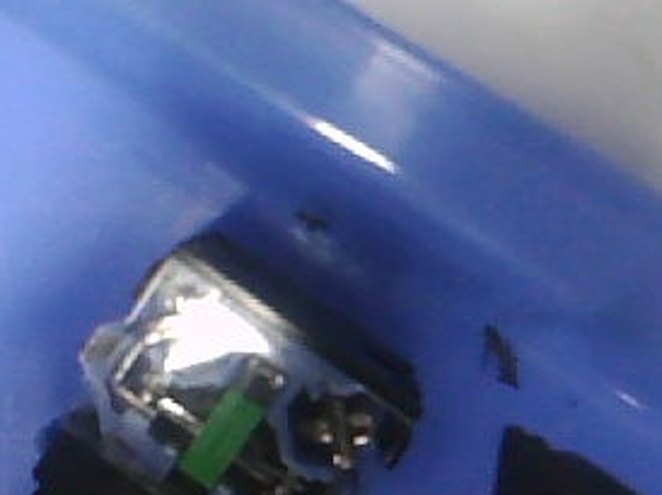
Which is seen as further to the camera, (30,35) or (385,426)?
(30,35)

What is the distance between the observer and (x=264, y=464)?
0.133 metres

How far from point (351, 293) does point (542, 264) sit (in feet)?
0.110

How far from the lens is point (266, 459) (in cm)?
13.3

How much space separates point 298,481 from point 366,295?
0.033m

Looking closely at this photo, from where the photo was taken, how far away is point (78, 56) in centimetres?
15.8

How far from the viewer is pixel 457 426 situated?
159mm

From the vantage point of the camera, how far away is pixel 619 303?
13.0 centimetres

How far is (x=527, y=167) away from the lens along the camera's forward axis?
0.128 meters

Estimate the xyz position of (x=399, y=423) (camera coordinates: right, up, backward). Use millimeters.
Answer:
(8, -20, -134)

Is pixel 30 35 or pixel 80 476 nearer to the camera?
pixel 80 476

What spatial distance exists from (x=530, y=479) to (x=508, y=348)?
0.046 meters

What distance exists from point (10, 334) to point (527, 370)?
0.232ft

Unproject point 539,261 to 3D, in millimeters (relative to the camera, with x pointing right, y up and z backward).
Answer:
(22, -2, -131)

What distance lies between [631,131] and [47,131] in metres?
0.077

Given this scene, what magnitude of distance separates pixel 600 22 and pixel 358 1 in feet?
0.100

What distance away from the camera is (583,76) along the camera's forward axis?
15.7 centimetres

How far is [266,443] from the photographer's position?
132 mm

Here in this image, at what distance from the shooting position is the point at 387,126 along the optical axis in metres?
0.129

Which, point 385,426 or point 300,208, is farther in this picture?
point 300,208

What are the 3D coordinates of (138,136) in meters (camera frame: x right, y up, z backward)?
(-0.026, 0.015, -0.158)
